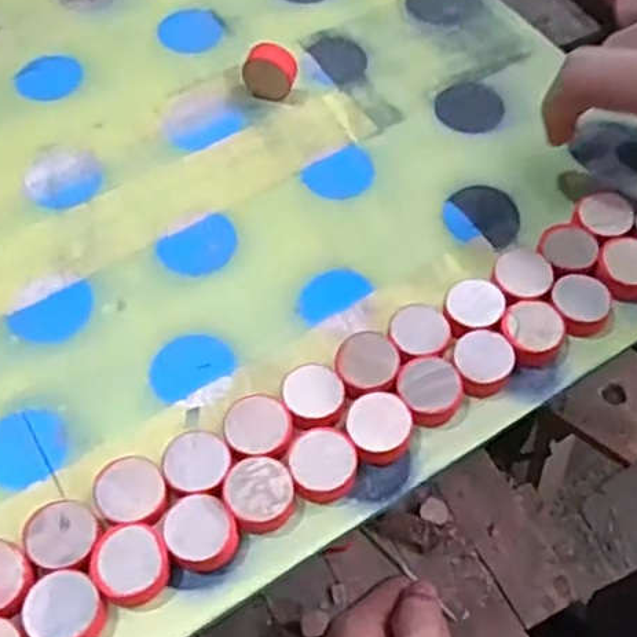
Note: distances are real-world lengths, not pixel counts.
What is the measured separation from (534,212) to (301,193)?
0.095 meters

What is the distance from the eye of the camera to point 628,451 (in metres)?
0.610

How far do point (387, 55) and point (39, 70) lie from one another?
0.522ft

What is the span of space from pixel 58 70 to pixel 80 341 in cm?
14.8

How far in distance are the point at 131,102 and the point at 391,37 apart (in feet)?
0.409

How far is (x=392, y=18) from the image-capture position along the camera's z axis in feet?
1.285

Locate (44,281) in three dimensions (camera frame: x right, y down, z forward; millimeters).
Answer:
(-104, -14, 312)

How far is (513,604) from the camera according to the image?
0.569m

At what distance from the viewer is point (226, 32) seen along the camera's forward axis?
1.280 feet

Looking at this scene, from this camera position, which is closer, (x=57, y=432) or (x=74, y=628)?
(x=74, y=628)

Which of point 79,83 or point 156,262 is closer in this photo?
point 156,262

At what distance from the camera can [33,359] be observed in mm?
295

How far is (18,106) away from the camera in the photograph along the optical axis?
365mm

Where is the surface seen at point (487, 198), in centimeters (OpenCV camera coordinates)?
(6.9, -4.9, 33.0)

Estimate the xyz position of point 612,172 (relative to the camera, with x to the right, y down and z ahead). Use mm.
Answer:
(124, -61, 336)

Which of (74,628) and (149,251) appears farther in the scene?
(149,251)

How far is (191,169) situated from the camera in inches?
13.48

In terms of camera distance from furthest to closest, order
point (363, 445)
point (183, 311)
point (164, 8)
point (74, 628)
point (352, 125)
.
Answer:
point (164, 8) → point (352, 125) → point (183, 311) → point (363, 445) → point (74, 628)

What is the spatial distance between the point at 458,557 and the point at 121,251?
379 mm

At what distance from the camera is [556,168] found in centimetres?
33.8

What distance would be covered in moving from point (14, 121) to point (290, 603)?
0.368 m

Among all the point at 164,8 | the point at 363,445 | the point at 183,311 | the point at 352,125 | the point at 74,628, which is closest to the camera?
the point at 74,628

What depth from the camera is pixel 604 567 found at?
87.8 centimetres
